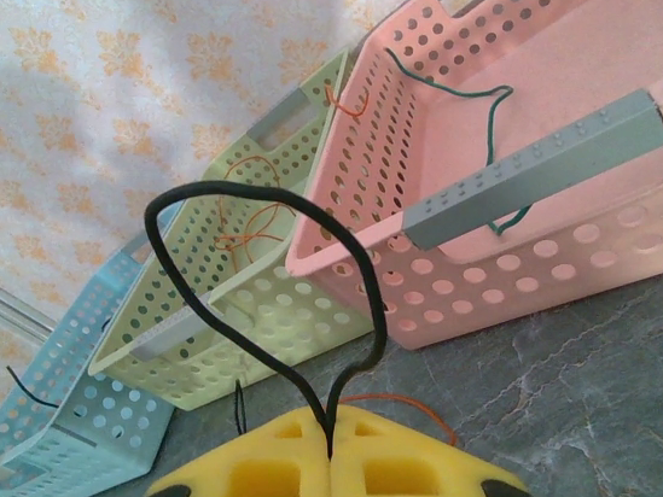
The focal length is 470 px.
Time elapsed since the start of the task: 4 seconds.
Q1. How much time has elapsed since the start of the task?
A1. The time elapsed since the start of the task is 4 seconds.

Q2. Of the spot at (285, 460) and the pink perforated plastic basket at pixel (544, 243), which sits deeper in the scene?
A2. the pink perforated plastic basket at pixel (544, 243)

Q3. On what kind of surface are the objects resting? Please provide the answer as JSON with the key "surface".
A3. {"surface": "dark grey surface with a marbled pattern"}

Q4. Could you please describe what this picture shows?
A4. A yellow gripper holds a loop of black cord in front of three pastel perforated baskets, some of which have cords in or on them.

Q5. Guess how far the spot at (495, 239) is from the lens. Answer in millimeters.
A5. 249 mm

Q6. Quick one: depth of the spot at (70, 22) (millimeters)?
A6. 463 mm

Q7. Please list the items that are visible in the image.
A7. Visible are pink, green and blue baskets, black, orange and dark green cords, a yellow gripper, and a wall with an orange floral pattern.

